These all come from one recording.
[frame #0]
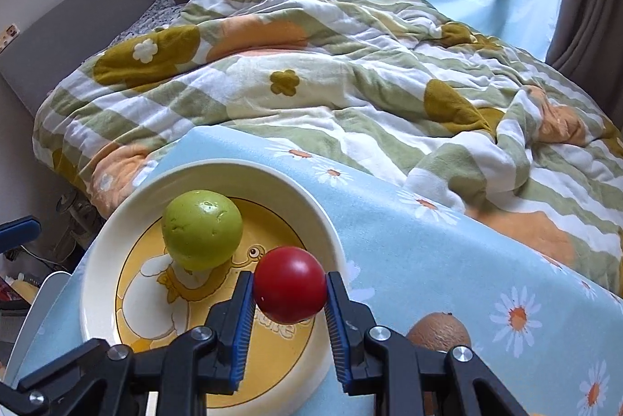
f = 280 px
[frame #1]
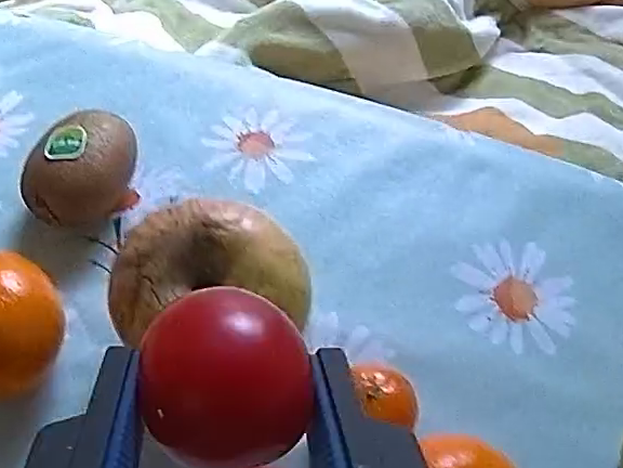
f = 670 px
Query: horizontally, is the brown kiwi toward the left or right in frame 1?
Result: left
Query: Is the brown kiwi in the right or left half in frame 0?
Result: right
